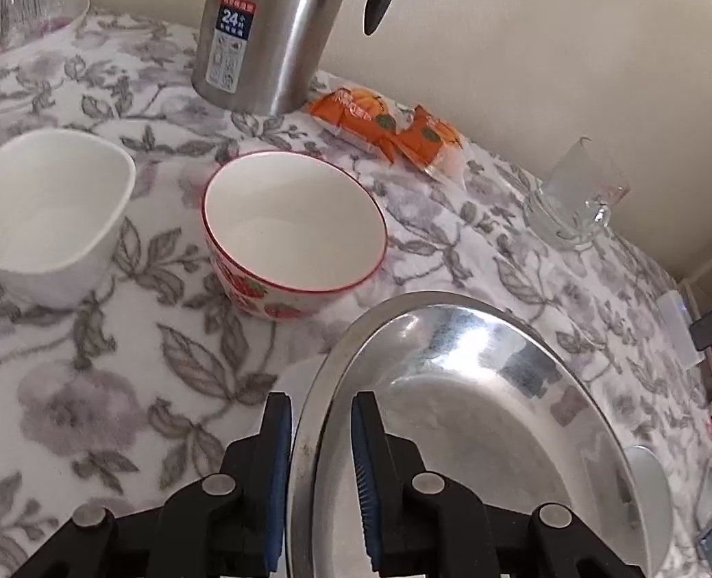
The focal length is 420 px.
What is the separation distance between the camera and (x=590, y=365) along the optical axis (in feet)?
1.173

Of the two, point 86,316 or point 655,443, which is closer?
point 86,316

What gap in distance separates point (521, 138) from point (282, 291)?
0.469 meters

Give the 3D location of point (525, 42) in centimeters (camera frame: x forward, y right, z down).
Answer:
(42.9, 21.7, -30.4)

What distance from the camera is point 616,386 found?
35.6 centimetres

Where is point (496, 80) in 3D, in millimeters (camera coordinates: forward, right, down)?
(477, 187, -269)

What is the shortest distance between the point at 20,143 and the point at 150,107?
164 mm

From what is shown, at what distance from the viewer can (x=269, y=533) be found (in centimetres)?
7.1

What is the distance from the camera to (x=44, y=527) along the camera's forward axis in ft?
0.476

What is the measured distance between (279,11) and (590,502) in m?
0.421

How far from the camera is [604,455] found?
0.657 feet

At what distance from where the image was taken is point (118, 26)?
0.401 meters

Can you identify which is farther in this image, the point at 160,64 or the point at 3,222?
the point at 160,64

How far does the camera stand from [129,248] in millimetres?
253

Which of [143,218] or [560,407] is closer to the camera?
[560,407]

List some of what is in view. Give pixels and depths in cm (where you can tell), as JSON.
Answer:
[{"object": "large steel plate", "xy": [469, 443], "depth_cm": 17.9}, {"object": "glass mug", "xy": [575, 203]}, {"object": "strawberry bowl", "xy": [295, 231], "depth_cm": 30.6}, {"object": "squarish white bowl", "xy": [44, 217], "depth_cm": 23.6}]

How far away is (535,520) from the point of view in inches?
2.89

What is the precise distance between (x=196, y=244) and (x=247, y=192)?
0.051 m
